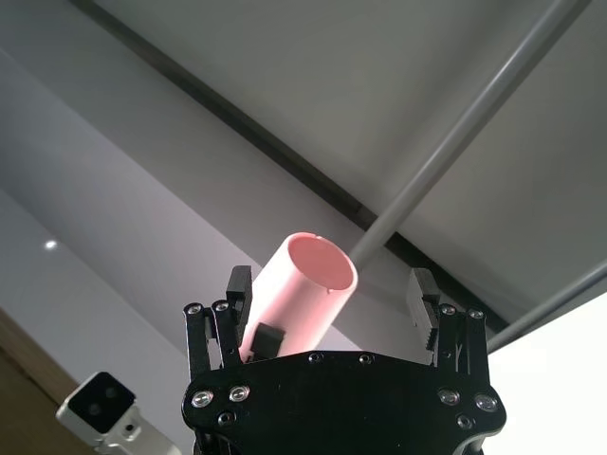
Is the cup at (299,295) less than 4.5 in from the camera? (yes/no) No.
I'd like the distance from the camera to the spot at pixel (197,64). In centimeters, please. About 113.5 cm.
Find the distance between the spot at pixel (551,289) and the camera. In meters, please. About 0.896 m.
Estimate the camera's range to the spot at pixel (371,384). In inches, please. About 4.3 in.
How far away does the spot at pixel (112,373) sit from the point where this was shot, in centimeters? About 104.9 cm.
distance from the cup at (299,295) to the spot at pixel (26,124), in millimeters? About 1165 mm.
